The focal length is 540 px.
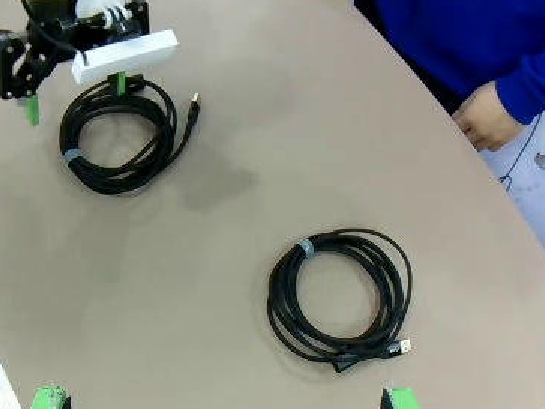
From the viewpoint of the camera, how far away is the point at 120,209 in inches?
20.51

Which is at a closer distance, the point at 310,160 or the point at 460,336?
the point at 460,336

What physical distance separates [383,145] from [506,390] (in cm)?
31.1

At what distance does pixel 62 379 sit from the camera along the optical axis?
43.2 centimetres

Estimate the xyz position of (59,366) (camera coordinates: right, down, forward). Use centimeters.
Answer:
(-18.7, 14.1, 43.7)

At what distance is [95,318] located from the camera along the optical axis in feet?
1.526

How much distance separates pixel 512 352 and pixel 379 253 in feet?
0.637

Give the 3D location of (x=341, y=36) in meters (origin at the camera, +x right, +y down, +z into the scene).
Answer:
(0.096, -0.227, 0.711)

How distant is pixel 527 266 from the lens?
1.995 feet

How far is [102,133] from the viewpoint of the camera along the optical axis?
558mm

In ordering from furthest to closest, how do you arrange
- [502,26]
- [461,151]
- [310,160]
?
1. [502,26]
2. [461,151]
3. [310,160]

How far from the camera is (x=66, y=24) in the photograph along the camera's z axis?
1.116 feet

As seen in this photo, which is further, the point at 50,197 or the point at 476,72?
the point at 476,72

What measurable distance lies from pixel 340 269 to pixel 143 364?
0.711 feet

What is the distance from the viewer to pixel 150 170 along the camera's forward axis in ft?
1.774

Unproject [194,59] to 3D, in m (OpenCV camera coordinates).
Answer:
(-0.090, -0.176, 0.634)

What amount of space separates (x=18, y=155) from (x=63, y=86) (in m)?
0.103

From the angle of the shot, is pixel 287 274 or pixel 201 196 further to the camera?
pixel 201 196

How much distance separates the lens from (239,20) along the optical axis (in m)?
0.684

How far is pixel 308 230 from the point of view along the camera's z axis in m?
0.558

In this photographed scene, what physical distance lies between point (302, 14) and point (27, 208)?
0.444 meters

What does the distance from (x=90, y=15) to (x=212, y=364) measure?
0.312 m

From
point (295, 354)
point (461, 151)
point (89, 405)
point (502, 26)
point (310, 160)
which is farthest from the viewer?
point (502, 26)
